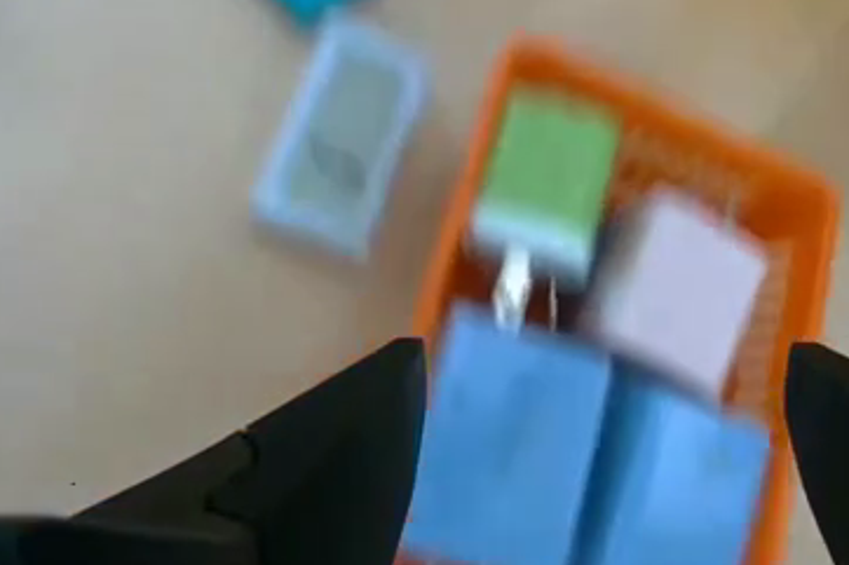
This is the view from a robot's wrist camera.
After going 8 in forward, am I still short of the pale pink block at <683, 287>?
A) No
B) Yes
A) No
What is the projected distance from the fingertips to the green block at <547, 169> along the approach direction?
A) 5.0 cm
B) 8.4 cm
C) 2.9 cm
B) 8.4 cm
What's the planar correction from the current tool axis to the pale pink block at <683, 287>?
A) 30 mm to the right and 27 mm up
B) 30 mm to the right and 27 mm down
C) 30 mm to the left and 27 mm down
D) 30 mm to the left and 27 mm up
B) 30 mm to the right and 27 mm down
